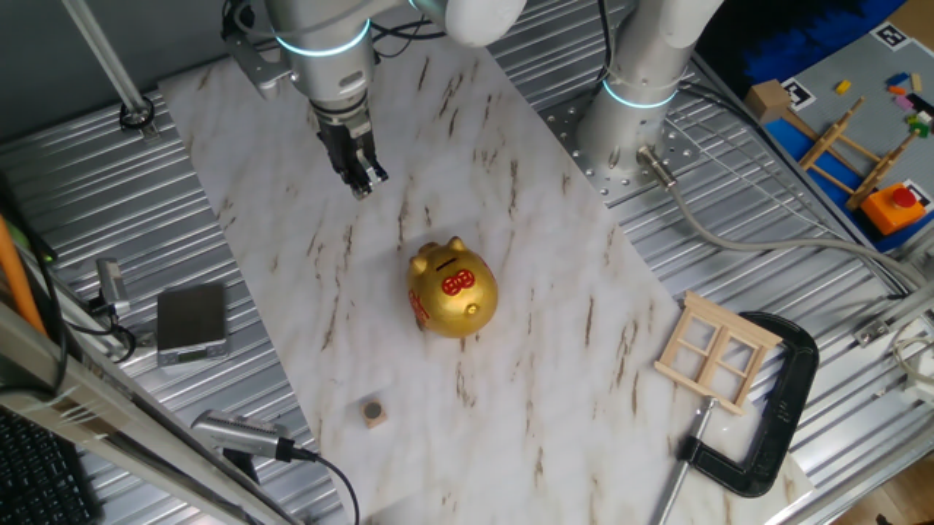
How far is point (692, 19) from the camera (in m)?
0.917
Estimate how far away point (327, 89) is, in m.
0.728
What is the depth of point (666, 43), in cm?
95.7
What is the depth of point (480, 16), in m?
0.621
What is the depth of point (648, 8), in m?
0.925
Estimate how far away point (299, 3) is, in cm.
62.4
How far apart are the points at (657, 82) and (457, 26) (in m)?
0.504
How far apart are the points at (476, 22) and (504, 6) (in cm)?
3.3
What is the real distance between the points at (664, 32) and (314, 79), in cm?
50.7
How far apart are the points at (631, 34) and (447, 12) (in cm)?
45.7
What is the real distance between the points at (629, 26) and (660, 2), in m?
0.092
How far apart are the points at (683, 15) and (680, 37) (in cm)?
5.2
